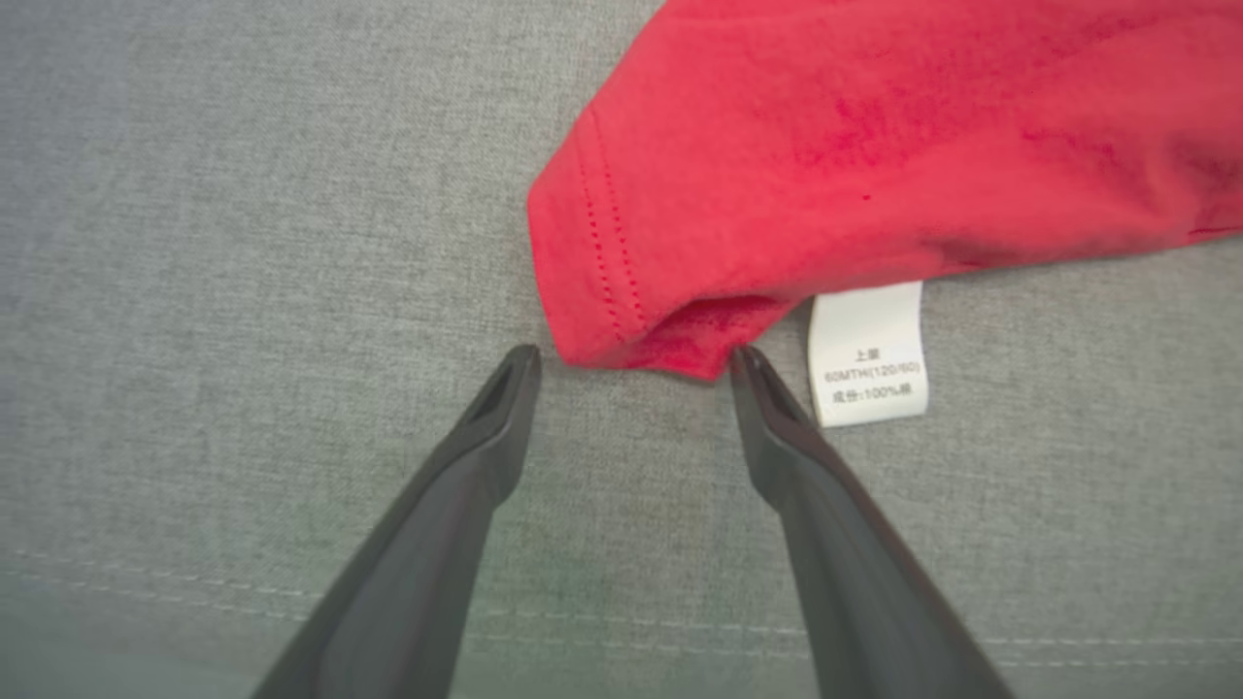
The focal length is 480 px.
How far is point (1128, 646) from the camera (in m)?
0.100
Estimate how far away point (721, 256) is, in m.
0.102
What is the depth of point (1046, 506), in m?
0.104
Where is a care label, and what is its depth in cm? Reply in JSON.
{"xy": [867, 354], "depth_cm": 10.6}
